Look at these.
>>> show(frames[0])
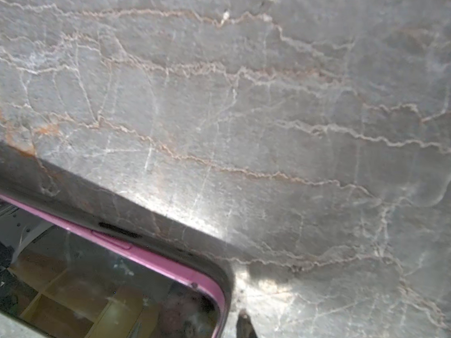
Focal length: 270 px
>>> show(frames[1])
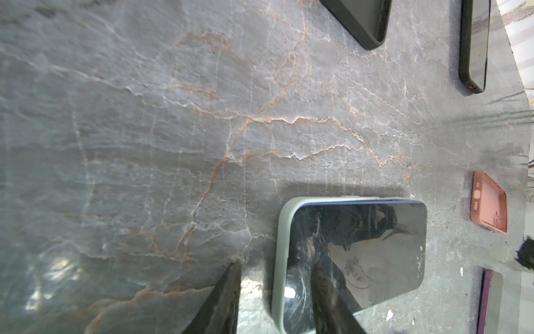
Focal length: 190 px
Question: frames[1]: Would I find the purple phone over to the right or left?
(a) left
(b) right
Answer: b

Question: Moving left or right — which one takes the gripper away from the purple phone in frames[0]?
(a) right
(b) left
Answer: a

